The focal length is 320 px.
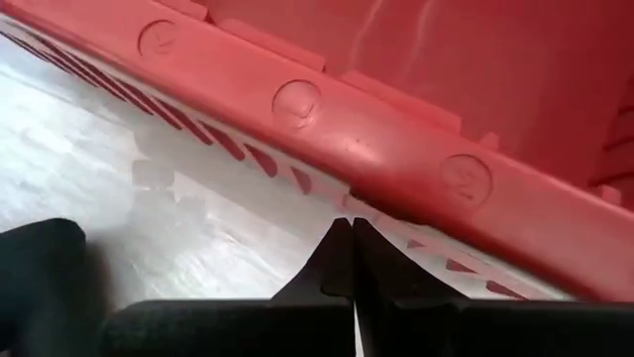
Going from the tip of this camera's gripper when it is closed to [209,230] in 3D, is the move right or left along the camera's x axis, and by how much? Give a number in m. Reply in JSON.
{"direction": "left", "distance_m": 0.108}

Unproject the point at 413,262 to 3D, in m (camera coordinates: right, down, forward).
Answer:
(0.021, 0.019, 0.073)

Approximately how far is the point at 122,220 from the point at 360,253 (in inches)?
11.06

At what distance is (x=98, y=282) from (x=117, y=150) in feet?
0.404

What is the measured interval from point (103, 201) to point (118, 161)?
0.041 metres

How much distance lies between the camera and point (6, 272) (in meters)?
0.218

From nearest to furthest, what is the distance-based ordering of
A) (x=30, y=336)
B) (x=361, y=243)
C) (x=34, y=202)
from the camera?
(x=361, y=243), (x=30, y=336), (x=34, y=202)

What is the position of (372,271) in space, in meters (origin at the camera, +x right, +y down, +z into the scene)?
(0.012, 0.020, 0.071)

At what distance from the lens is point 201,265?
0.893ft

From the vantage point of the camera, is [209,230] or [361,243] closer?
[361,243]

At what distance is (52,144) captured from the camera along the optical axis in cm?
31.6

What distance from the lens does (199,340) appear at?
3.5cm

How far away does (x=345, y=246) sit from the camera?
81mm

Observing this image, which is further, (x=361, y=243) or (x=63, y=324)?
(x=63, y=324)

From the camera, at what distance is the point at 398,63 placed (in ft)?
0.830

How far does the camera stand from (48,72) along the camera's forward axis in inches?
13.51

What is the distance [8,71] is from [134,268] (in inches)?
10.77

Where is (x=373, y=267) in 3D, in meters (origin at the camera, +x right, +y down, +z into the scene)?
(0.012, 0.020, 0.072)

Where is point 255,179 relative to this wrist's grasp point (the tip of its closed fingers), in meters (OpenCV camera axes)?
(-0.070, -0.019, 0.184)

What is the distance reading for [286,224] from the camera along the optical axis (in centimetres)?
27.9

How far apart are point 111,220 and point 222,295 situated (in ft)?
0.413

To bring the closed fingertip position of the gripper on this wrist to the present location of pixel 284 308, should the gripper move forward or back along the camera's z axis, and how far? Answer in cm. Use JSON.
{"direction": "back", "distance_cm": 7.5}

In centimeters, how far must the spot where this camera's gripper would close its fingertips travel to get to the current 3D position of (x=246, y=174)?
20.4

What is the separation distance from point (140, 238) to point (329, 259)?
0.266 metres

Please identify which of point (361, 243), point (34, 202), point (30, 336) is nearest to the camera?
point (361, 243)

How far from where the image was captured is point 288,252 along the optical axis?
27.2 cm
